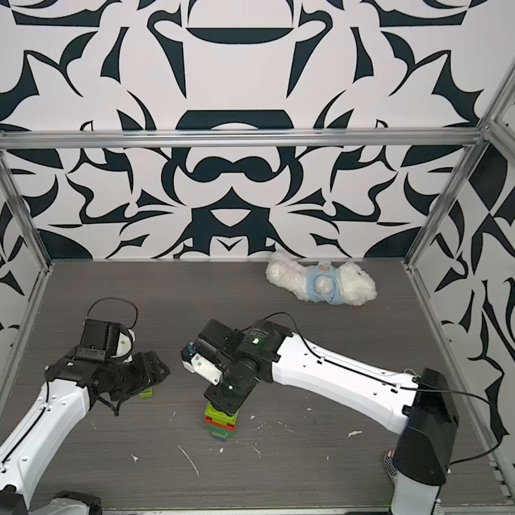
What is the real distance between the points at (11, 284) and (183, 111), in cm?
66.0
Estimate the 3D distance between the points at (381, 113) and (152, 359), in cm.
78.4
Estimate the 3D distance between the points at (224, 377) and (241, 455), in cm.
28.4
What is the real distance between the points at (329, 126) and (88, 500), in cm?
95.1
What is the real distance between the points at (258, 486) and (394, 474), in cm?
28.2
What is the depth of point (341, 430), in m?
0.893
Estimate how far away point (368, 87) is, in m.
0.872
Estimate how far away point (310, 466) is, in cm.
84.5
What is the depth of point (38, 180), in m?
1.043
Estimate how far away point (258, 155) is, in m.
1.003
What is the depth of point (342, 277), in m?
1.067
